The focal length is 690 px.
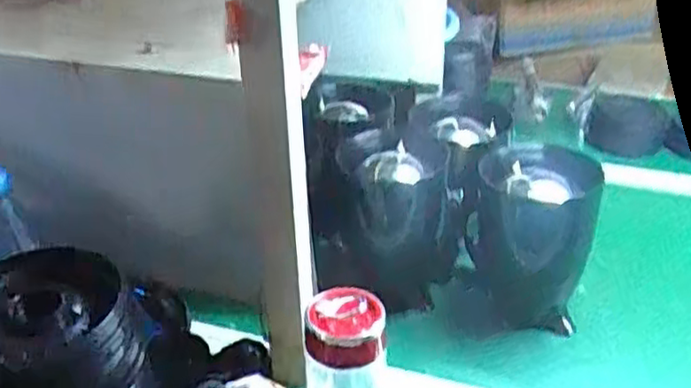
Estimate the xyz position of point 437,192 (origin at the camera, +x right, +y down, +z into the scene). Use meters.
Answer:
(0.115, -0.002, 0.868)

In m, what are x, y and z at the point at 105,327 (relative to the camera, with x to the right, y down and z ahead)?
(-0.191, 0.106, 0.552)

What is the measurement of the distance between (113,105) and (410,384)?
42.5 centimetres

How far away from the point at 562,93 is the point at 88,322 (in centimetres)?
106.2

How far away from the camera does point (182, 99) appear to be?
0.722 m

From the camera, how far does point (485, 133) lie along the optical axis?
2.999ft

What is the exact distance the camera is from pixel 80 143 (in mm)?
797

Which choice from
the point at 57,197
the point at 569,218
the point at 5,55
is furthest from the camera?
the point at 57,197

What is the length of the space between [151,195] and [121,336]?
1.090ft

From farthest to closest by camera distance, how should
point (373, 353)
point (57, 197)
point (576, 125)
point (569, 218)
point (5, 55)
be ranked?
point (576, 125) > point (57, 197) > point (569, 218) > point (5, 55) > point (373, 353)

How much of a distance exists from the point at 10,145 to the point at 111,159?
11.1 centimetres

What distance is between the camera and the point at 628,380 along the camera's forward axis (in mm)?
844

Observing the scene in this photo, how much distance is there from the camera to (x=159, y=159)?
2.761 ft

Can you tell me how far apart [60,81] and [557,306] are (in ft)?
1.963

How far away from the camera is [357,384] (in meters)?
0.592

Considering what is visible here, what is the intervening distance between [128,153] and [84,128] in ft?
0.194

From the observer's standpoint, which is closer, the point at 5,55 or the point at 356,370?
the point at 356,370

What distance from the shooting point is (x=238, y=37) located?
0.592 m

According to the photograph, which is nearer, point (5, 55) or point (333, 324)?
point (333, 324)

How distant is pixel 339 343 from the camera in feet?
1.827

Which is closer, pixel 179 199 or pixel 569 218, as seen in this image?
pixel 569 218

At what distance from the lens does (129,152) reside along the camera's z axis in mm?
820

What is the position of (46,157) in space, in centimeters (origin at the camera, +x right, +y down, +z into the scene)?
(-34.4, -4.2, 79.7)
